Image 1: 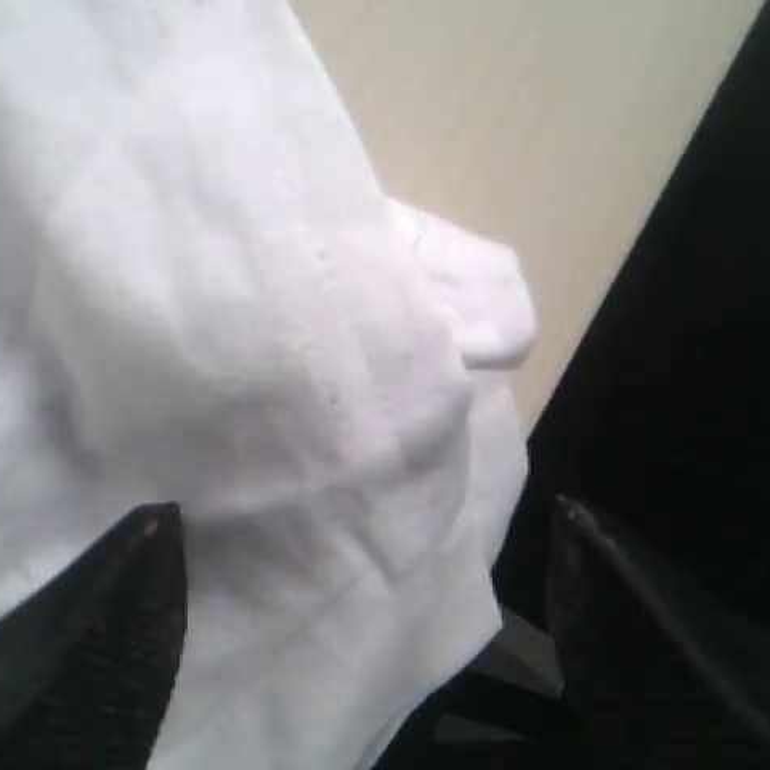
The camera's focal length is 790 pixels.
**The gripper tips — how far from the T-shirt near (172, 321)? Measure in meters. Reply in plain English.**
That's about 0.049 m.

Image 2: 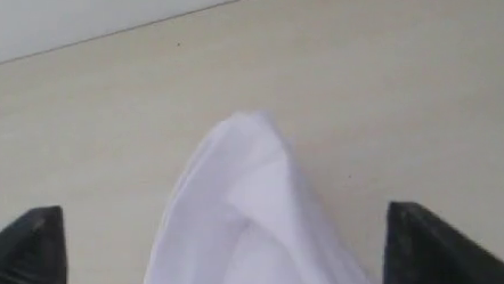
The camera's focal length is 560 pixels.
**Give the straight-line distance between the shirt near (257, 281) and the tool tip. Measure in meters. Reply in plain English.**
Roughly 0.126 m.

